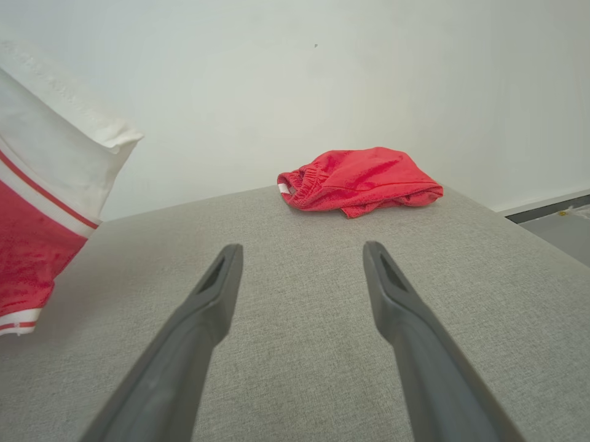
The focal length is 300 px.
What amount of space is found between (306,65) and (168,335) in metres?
0.634

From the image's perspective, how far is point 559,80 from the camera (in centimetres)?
71.8

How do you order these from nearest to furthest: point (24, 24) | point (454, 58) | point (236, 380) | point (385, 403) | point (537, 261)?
point (385, 403)
point (236, 380)
point (537, 261)
point (24, 24)
point (454, 58)

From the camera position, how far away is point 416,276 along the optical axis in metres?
0.259

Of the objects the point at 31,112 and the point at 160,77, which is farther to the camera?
the point at 160,77

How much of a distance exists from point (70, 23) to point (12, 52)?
0.455 metres

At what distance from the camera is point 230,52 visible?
0.580 meters

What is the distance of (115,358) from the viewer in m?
0.222

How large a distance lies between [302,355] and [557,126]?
0.967 m

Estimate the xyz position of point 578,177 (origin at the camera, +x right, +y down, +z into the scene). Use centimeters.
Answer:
(86.9, -13.9, 85.3)

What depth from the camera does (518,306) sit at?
8.58 inches

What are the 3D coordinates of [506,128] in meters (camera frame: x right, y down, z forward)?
(0.539, -0.237, 0.740)

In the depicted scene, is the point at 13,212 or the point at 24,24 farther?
the point at 24,24

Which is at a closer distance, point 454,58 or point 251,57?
point 251,57

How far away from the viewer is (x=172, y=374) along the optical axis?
63mm

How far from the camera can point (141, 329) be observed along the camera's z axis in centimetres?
24.3

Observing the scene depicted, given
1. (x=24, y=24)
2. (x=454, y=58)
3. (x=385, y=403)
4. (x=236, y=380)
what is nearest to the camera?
(x=385, y=403)

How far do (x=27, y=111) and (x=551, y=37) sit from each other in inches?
38.44

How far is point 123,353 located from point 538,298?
330 mm

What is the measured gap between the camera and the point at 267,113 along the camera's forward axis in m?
0.630

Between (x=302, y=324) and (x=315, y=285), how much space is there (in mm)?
44

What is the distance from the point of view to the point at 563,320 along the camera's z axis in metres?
0.201

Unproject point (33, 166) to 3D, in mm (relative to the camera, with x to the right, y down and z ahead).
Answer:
(-172, -36, 206)
